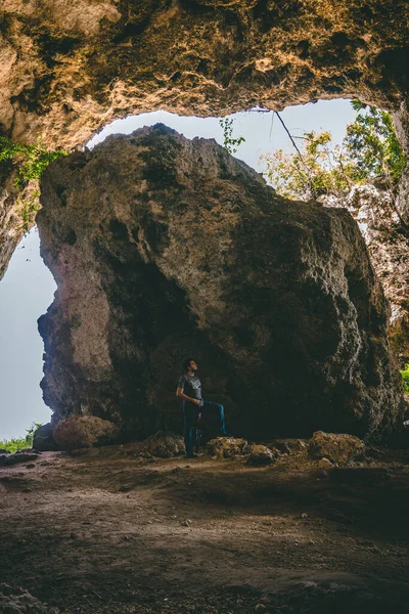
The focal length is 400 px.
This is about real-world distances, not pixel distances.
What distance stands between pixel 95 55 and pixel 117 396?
31.1 feet

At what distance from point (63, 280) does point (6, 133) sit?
5151 millimetres

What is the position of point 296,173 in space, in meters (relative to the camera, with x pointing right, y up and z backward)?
(4.85, 7.06, -21.30)

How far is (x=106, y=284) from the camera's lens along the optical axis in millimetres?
10461

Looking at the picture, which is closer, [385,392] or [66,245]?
[385,392]

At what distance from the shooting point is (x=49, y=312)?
1170 centimetres

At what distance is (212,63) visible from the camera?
12.1 m

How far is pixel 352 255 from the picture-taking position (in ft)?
33.4

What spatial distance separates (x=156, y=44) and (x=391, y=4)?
6138 millimetres

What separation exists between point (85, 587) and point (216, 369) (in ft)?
21.8

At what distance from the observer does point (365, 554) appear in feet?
11.3

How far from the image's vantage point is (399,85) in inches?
446

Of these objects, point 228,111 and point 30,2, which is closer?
point 30,2

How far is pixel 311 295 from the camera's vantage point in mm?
8641

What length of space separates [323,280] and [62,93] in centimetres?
976

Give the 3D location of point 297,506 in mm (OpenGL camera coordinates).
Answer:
(1102, -2368, -4789)

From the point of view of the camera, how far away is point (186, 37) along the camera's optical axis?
11312mm

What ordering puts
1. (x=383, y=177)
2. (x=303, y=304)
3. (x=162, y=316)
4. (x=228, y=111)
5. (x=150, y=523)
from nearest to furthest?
(x=150, y=523) → (x=303, y=304) → (x=162, y=316) → (x=228, y=111) → (x=383, y=177)

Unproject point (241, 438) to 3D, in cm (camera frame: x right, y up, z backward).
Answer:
(80, -283, -866)

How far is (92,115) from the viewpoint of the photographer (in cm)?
1328

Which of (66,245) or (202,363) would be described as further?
(66,245)

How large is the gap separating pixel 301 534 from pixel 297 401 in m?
4.79

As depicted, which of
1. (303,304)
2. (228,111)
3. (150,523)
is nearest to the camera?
(150,523)
